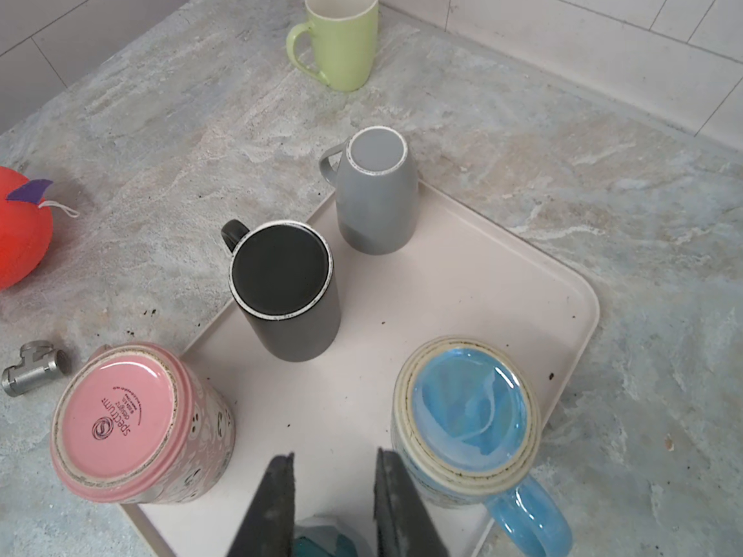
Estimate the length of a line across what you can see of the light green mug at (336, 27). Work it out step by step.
Real size: about 8.6 cm
Opposite edges: (308, 15), (376, 45)
Size in pixels = sqrt((376 - 308)^2 + (45 - 15)^2) = 74 px
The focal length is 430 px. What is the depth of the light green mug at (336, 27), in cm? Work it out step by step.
Distance = focal length * real size / size in pixels = 430 * 8.6 / 74 = 50.0 cm
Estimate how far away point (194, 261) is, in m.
0.452
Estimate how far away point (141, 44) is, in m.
0.645
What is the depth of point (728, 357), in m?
0.364
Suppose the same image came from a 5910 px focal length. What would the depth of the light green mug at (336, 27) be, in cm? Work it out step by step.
Distance = focal length * real size / size in pixels = 5910 * 8.6 / 74 = 686.8 cm
